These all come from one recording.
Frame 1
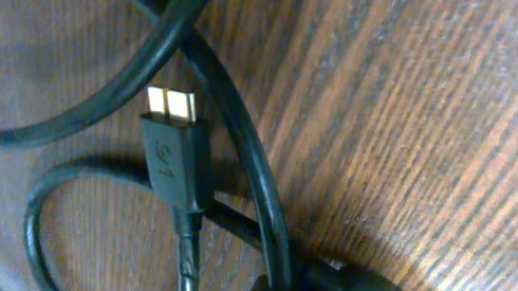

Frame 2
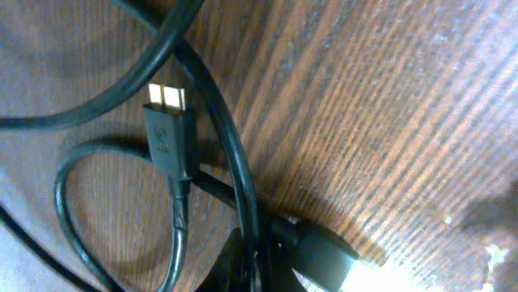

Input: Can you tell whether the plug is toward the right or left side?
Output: Left.
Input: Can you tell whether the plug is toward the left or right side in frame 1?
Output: Left.
